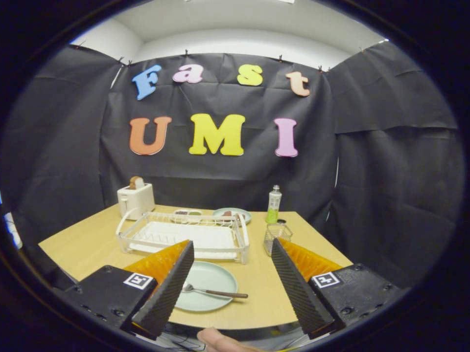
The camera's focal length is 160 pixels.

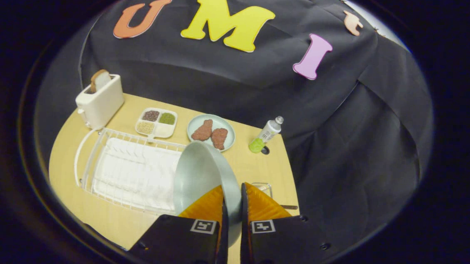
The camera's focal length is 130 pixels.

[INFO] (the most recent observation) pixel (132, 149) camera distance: 0.369 m
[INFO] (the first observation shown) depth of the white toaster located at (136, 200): 0.599 m
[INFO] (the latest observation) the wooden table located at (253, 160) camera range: 0.558 m
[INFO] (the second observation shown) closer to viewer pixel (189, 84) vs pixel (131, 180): Pixel (131, 180)
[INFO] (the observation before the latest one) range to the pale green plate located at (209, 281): 0.308 m
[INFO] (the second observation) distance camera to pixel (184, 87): 0.616 m
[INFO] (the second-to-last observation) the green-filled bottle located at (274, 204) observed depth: 0.721 m
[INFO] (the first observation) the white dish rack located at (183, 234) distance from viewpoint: 0.547 m
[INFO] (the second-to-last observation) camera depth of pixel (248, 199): 0.996 m
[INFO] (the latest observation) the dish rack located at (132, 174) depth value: 0.309 m
